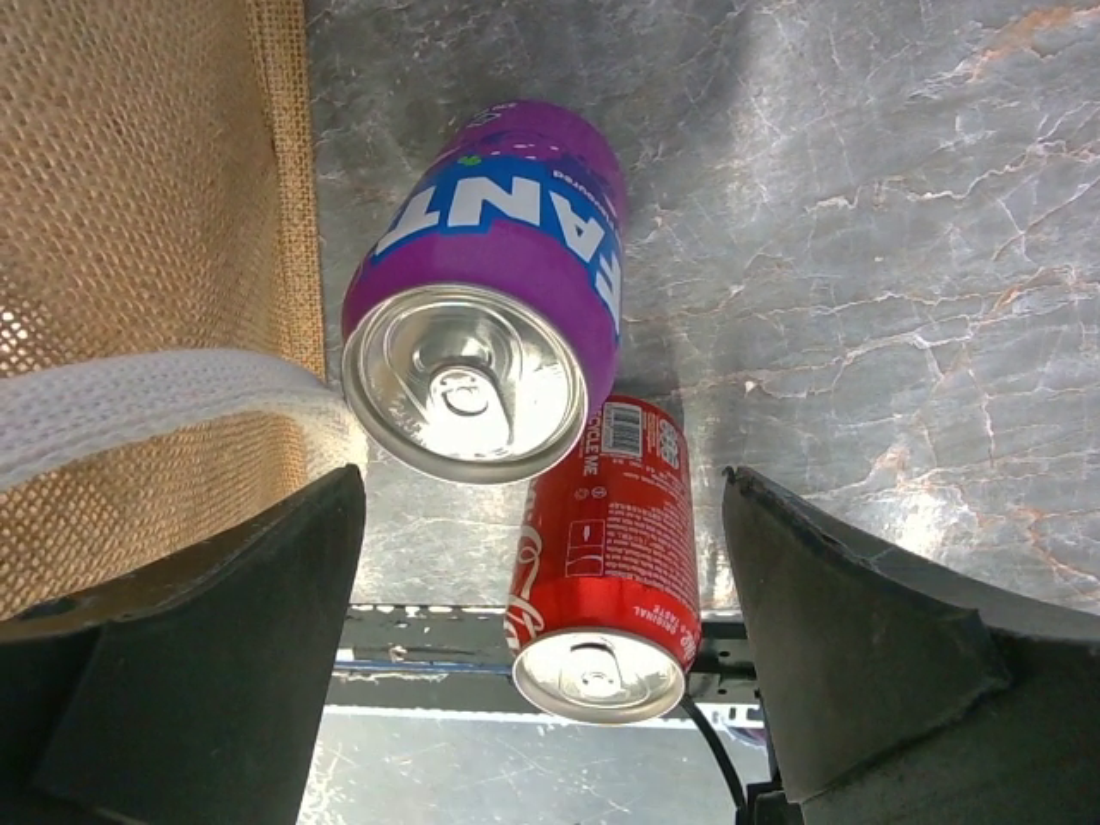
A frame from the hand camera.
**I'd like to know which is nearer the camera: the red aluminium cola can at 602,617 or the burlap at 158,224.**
The burlap.

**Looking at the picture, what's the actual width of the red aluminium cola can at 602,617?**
About 6.0 cm.

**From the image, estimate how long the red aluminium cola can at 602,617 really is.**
About 11.9 cm.

